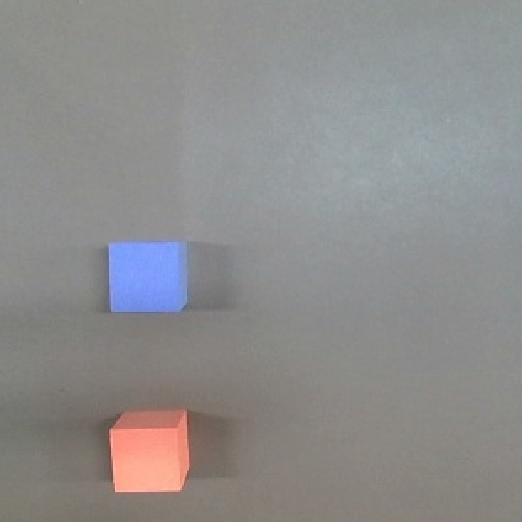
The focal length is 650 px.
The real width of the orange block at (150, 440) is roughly 6.9cm.
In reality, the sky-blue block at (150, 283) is 6.6cm wide.
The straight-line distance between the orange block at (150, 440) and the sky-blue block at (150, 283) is 14.3cm.
